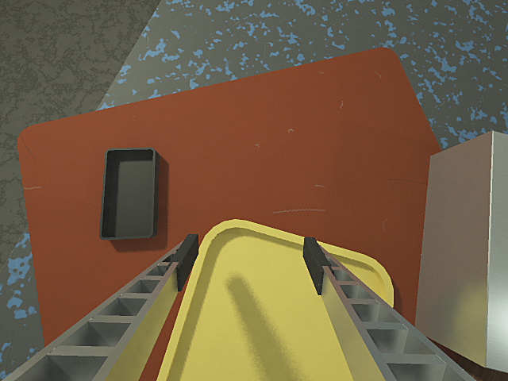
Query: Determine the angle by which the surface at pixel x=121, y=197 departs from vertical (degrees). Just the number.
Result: 90
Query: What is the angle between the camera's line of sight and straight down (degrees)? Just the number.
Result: 12
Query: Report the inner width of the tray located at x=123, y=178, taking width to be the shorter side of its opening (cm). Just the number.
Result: 3.5
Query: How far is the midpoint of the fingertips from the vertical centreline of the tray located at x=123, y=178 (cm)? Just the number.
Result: 10.1
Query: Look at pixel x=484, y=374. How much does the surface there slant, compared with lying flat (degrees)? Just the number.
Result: 90
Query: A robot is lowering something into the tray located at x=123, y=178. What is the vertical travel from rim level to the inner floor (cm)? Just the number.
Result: 0.8
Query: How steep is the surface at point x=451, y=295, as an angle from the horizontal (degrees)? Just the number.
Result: 90
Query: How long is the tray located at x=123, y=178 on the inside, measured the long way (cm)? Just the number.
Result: 6.8
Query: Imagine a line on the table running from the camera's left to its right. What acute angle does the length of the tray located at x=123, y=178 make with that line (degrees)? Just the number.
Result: 87
